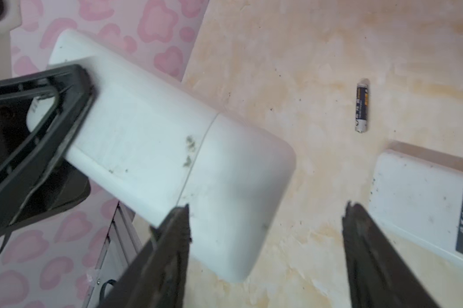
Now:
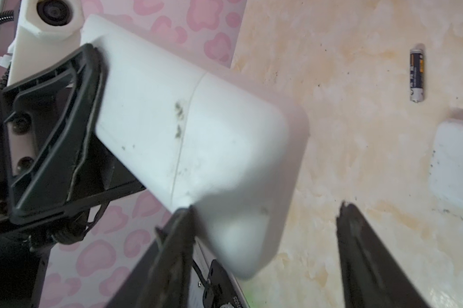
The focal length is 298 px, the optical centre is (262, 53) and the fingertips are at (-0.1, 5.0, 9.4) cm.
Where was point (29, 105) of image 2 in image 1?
out of view
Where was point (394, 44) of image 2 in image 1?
[343, 77]
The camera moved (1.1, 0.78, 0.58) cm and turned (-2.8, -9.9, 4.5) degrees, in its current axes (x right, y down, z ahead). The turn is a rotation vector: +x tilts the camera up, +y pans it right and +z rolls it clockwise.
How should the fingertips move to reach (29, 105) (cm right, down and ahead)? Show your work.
Same point in image 1: out of view, so can't triangulate
Depth by eye ≈ 15.8 cm
Right of the camera ≈ -12.4 cm
Down from the camera ≈ 2.6 cm
From the fingertips = (right, down, depth) - fingertips = (-12.4, 2.6, 15.8) - (-0.1, 5.0, 9.4) = (-12.3, -2.4, 6.4) cm
Would the fingertips close on that exact spot? no
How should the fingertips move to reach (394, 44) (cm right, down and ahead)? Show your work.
Same point in image 1: (343, 77)
Lens distortion: small, but non-square pixels can throw off triangulation
Depth by eye ≈ 28.6 cm
Right of the camera = (x - centre x) · depth / focal length = (394 - 262) · 28.6 / 298 = 12.7 cm
Down from the camera = (y - centre y) · depth / focal length = (44 - 53) · 28.6 / 298 = -0.9 cm
From the fingertips = (right, down, depth) - fingertips = (12.7, -0.9, 28.6) - (-0.1, 5.0, 9.4) = (12.8, -5.9, 19.2) cm
Would the fingertips close on that exact spot? no
